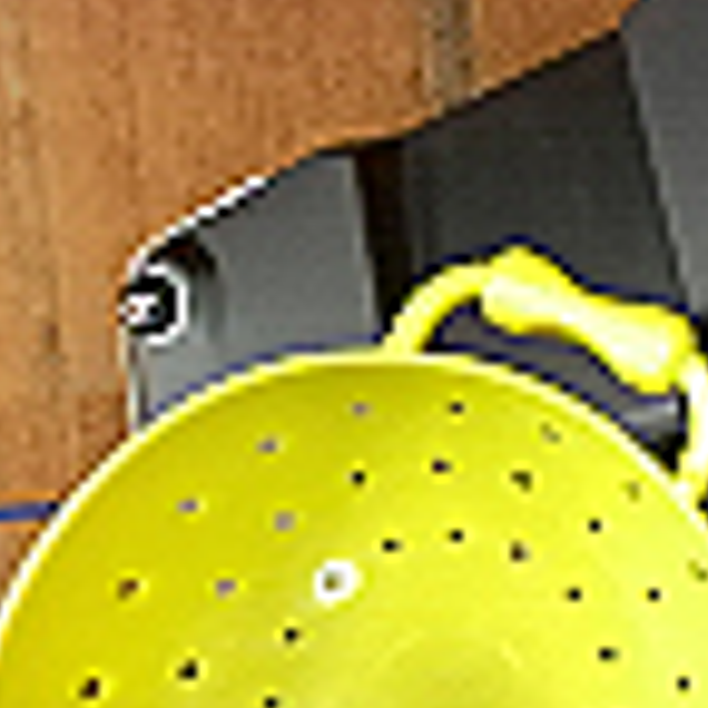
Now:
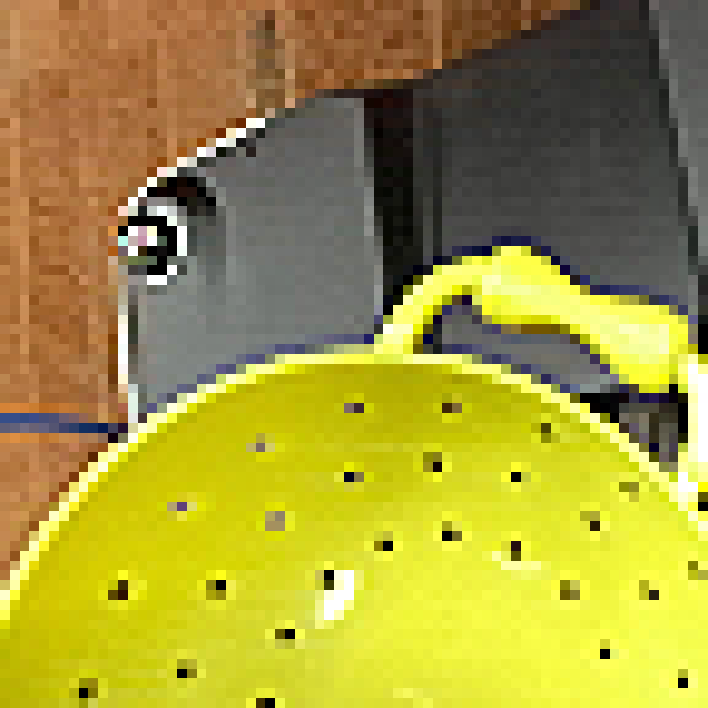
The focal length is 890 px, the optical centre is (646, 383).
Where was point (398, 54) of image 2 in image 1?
hidden
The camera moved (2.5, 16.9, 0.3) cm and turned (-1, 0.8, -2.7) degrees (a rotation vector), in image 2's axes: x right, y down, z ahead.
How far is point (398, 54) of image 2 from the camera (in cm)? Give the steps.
Same point in image 1: hidden, so can't triangulate
Depth ≈ 83.4 cm
